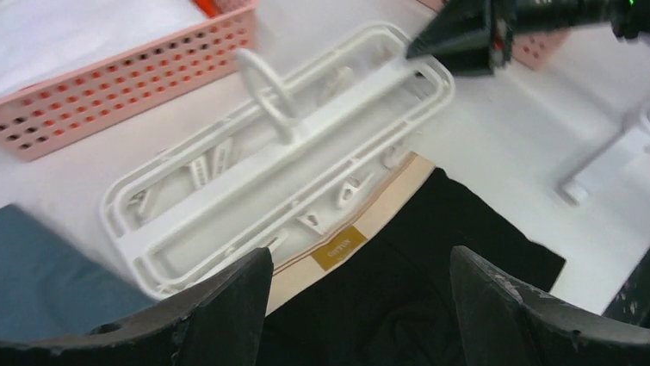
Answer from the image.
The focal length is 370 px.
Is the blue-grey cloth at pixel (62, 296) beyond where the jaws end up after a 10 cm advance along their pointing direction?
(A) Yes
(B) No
B
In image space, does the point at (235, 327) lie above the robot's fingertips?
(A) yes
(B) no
B
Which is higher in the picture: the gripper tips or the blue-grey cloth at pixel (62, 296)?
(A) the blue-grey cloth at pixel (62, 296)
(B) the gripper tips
B
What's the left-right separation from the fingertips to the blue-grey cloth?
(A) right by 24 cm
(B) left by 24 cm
B
